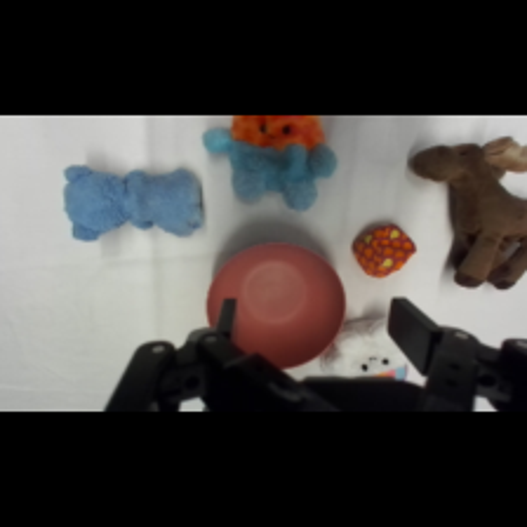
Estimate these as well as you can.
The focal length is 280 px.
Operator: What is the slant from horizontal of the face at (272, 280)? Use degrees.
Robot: 1
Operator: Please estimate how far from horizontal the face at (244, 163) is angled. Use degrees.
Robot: 29
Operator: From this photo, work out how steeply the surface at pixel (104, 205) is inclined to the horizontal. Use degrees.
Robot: 33
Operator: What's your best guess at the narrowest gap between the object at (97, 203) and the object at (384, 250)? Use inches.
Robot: 7.7
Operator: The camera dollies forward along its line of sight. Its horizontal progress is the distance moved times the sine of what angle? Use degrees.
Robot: 16
